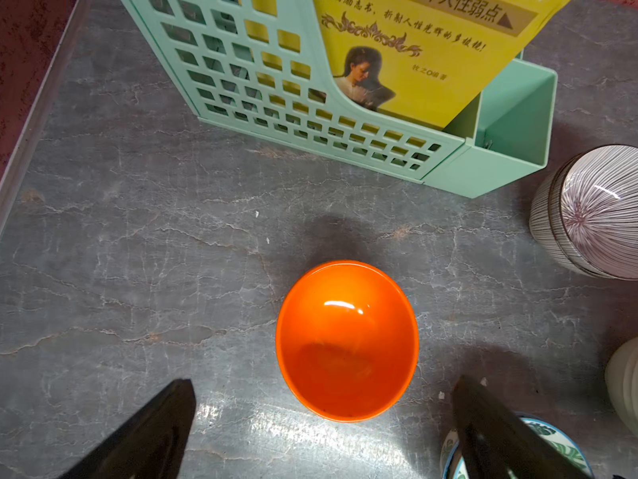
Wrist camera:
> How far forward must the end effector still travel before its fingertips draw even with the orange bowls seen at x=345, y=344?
118 mm
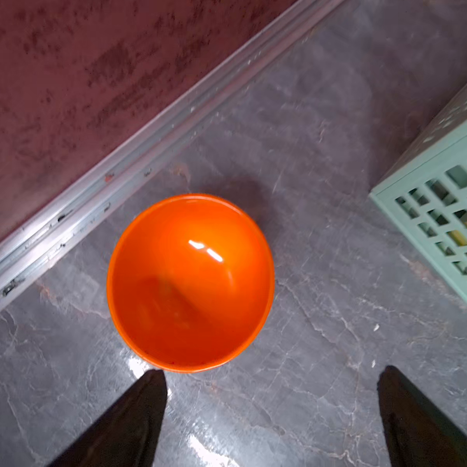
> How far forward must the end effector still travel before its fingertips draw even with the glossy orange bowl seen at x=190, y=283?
115 mm
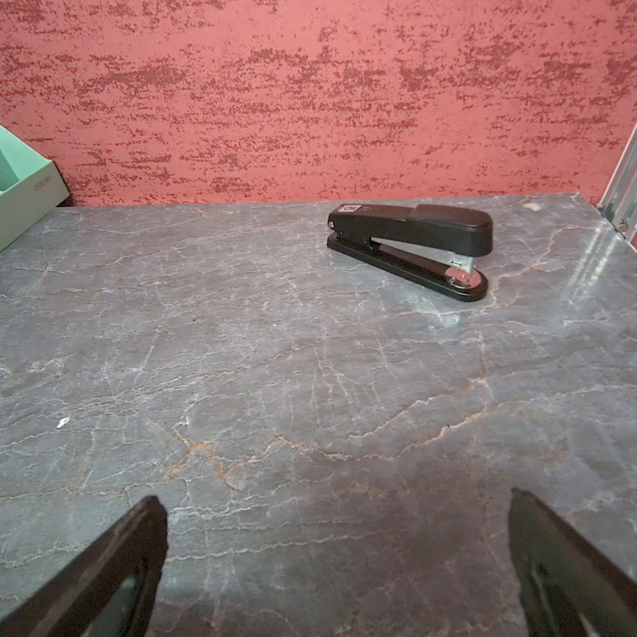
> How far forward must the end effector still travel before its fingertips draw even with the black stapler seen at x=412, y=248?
246 mm
